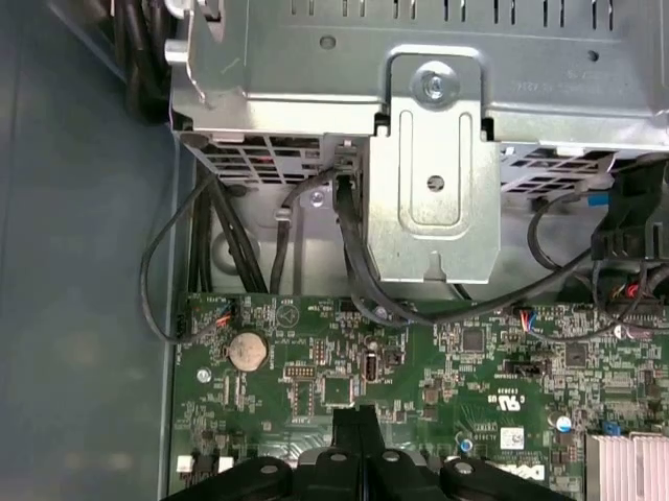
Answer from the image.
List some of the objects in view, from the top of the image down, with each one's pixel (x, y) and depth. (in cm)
silver screw: [433, 84]; 15.2 cm
black cable: [206, 182]; 21.5 cm
silver screw: [317, 198]; 24.2 cm
silver metal bracket: [433, 200]; 14.9 cm
black cable: [205, 215]; 24.1 cm
black cable: [283, 228]; 24.3 cm
black cable: [355, 249]; 15.9 cm
black cable: [538, 254]; 21.9 cm
black cable: [241, 265]; 23.6 cm
silver screw: [204, 374]; 22.1 cm
green circuit board: [270, 381]; 22.4 cm
silver heat sink: [635, 468]; 21.8 cm
silver screw: [464, 469]; 10.1 cm

